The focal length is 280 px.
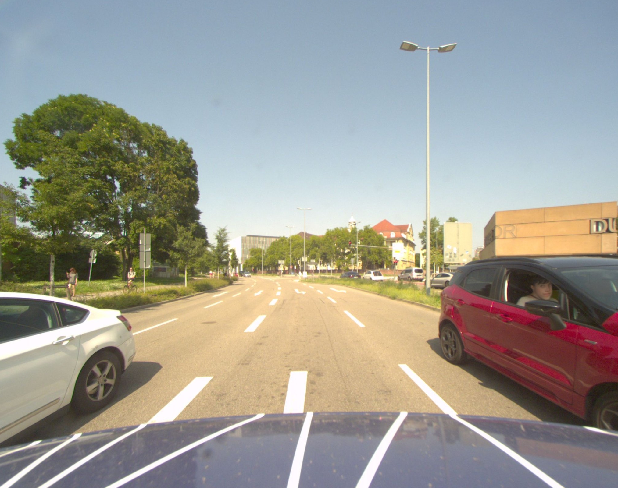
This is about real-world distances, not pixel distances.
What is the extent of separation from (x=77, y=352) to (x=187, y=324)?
6.71m

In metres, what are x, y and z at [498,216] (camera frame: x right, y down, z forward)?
(19.93, -2.73, 29.59)

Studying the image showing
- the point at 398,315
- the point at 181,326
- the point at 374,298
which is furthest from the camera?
the point at 374,298

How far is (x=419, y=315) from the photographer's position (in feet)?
30.7

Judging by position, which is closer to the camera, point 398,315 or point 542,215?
point 398,315

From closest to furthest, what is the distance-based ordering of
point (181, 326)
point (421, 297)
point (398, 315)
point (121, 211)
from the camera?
point (181, 326) < point (398, 315) < point (421, 297) < point (121, 211)

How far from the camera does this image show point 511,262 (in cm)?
3158

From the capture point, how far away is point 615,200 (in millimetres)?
25558

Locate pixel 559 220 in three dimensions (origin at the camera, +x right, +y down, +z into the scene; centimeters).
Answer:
(2429, -214, 2720)

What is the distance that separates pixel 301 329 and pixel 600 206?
109 ft

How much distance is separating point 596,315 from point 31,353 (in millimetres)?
5858

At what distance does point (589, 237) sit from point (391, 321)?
29.6 m

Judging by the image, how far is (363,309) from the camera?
11311mm

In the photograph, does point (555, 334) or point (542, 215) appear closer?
point (555, 334)

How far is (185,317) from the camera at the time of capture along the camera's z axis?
1062 centimetres

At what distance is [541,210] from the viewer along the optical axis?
27.9 metres

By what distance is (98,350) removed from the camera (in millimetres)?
3113

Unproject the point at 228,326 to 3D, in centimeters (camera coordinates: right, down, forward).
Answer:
(-255, 262, 854)

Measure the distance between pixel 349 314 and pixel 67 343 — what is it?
8.43 m

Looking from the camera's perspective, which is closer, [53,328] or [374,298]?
[53,328]

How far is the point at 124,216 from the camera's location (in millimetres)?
26426

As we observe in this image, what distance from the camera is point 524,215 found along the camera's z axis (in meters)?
28.5

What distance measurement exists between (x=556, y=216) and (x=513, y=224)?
3.44 metres
